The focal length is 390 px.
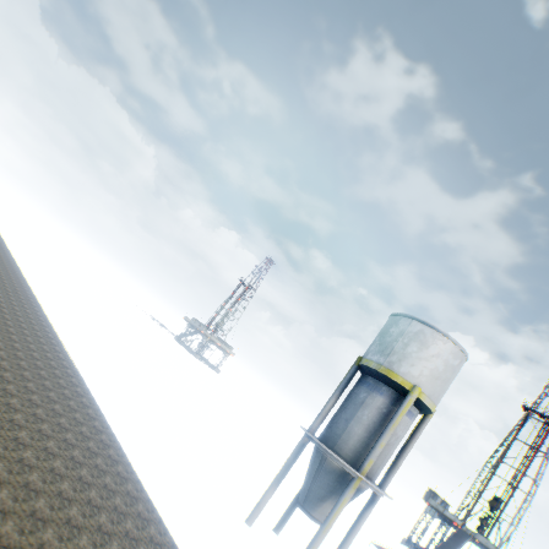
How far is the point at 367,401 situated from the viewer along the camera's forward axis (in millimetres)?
18826

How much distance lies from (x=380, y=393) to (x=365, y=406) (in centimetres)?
90

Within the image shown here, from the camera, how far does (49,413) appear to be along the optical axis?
1371 centimetres

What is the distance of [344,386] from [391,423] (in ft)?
9.76

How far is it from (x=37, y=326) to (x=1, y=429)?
14.0 m

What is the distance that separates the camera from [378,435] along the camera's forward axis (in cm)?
1813

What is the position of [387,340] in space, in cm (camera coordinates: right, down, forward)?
(555, 334, 1979)

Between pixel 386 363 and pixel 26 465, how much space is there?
15.1 meters

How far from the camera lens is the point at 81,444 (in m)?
13.3

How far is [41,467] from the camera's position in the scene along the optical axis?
409 inches

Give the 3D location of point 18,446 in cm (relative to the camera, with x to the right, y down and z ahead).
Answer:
(-737, 501, 1051)

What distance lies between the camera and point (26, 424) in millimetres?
11865

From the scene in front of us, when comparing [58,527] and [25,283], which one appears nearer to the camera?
[58,527]

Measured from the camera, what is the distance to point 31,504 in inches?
346

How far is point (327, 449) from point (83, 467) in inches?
400

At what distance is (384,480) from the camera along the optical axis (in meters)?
18.9

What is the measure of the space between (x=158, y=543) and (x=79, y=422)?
6.08 meters

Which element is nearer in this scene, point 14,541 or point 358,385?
point 14,541

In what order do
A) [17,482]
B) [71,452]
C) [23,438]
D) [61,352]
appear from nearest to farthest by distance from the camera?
[17,482] → [23,438] → [71,452] → [61,352]

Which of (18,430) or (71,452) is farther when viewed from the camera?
(71,452)

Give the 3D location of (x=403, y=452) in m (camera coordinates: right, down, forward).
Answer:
(6.24, 8.75, 19.25)

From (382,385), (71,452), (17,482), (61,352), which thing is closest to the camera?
(17,482)

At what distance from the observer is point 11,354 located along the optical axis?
635 inches
